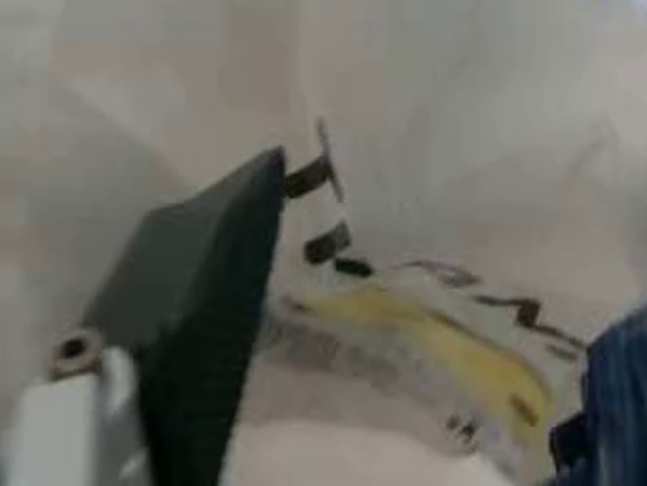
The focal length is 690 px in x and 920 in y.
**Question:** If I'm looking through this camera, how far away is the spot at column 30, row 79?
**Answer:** 23.4 cm

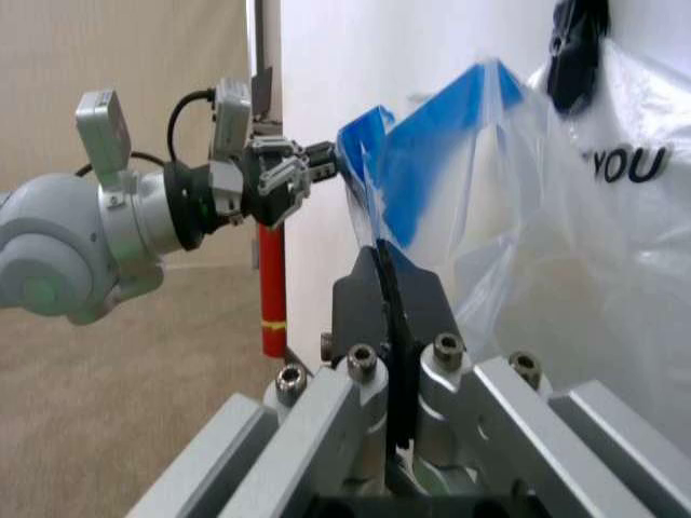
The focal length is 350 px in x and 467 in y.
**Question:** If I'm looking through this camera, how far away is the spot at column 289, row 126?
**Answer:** 96.1 cm

